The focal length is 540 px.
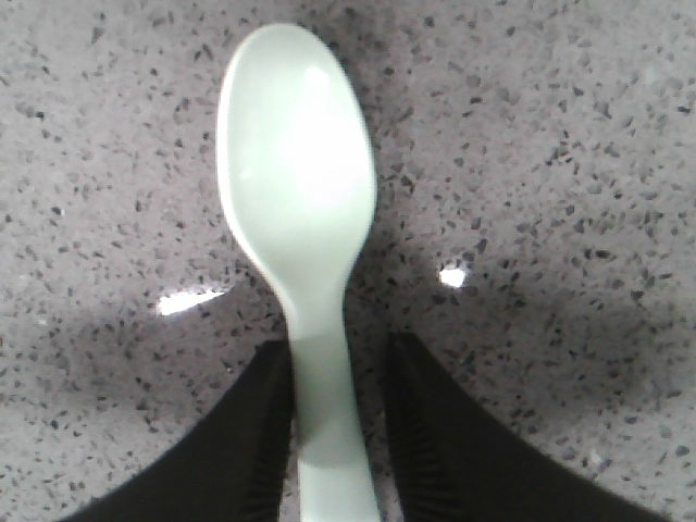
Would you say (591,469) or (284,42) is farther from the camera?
(591,469)

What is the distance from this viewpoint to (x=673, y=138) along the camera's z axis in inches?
4.71

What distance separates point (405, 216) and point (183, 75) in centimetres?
5.8

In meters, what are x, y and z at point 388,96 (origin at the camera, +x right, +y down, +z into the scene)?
(0.012, -0.031, 0.119)

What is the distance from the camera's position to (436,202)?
0.400 feet

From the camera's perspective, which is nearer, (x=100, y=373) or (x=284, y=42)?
(x=284, y=42)

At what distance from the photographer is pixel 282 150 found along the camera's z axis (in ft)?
0.353

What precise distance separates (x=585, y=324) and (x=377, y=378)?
0.162 ft

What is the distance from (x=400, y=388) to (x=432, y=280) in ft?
0.099

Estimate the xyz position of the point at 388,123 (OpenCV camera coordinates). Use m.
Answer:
(0.012, -0.025, 0.120)

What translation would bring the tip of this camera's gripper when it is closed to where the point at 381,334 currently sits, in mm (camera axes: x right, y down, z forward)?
(10, -8, 5)

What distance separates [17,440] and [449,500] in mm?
110

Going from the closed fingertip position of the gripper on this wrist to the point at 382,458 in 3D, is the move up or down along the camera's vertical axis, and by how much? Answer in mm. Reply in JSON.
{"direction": "down", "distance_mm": 22}

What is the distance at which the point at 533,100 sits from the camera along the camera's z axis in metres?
0.119

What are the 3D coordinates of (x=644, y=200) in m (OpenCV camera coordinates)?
(0.069, -0.008, 0.121)

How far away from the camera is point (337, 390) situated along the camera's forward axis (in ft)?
0.377

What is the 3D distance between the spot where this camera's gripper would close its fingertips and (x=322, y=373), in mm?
8

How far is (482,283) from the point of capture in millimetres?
124

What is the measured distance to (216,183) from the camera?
0.397ft

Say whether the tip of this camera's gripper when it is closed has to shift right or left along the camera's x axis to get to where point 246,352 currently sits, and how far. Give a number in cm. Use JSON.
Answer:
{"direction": "left", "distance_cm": 2.1}

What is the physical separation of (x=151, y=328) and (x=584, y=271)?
100mm

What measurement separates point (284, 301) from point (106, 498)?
55 millimetres

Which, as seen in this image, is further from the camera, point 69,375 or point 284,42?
point 69,375

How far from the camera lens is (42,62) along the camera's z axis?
11.9 centimetres

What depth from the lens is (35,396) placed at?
128mm
